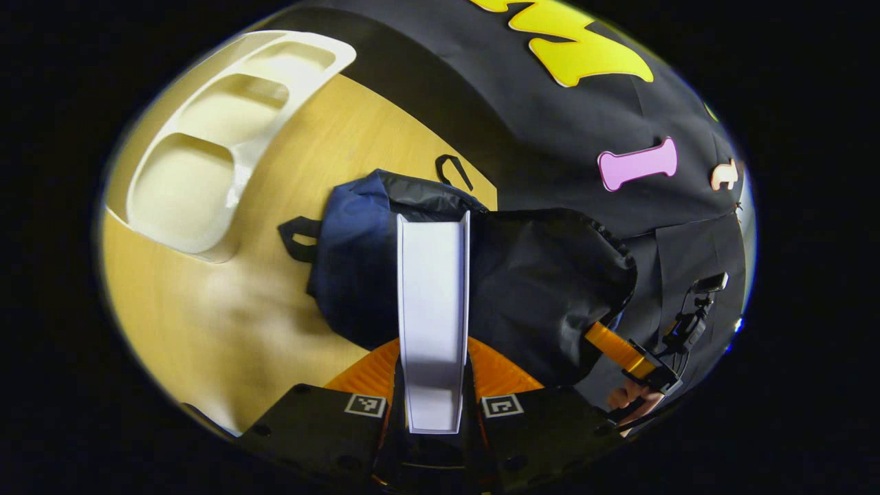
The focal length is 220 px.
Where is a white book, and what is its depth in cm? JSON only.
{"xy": [432, 241], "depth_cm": 11.2}
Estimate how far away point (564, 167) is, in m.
0.441
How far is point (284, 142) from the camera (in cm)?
21.8
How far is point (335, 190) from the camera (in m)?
0.267
